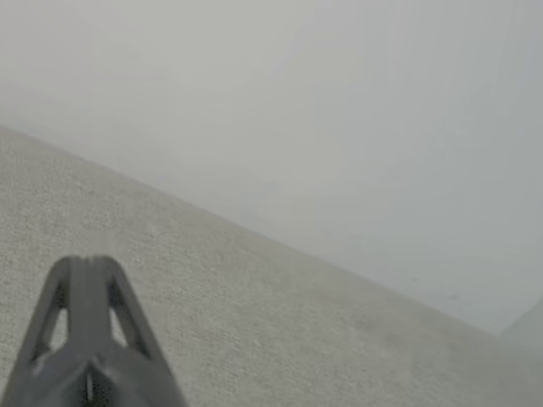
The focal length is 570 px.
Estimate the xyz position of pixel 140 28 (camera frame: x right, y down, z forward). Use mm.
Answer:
(-121, -168, 524)

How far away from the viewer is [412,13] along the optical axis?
58.9 centimetres

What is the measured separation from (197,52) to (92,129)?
13.3cm

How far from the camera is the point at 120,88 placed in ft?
1.810

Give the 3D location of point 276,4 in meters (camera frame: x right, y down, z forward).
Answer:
(0.003, -0.187, 0.550)

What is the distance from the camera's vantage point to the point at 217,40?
553 mm

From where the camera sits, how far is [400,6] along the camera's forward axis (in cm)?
58.2

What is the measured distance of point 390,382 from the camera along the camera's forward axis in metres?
0.375

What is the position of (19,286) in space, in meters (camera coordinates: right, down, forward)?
(-0.124, 0.043, 0.262)

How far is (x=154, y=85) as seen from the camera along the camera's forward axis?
1.834 feet

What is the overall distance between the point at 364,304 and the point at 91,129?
314 mm

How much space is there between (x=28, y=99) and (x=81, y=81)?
58 mm

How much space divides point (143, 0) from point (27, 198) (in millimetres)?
267

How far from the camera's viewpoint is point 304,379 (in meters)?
0.332

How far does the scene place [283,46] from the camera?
1.885 ft

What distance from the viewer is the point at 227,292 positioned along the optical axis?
14.15 inches
